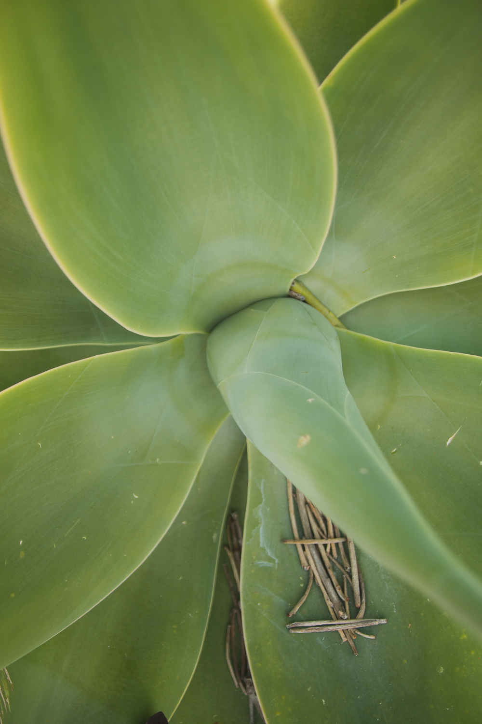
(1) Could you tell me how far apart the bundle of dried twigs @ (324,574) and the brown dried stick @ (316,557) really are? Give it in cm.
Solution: approx. 1.1 cm
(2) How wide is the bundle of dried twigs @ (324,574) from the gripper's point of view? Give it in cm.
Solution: approx. 5.2 cm
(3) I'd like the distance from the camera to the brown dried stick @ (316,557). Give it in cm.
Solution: approx. 31.0 cm
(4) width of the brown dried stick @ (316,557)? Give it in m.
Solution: approx. 0.006 m
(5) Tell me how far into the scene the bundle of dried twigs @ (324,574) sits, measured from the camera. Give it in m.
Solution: approx. 0.306 m
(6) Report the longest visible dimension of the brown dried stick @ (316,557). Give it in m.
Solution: approx. 0.082 m
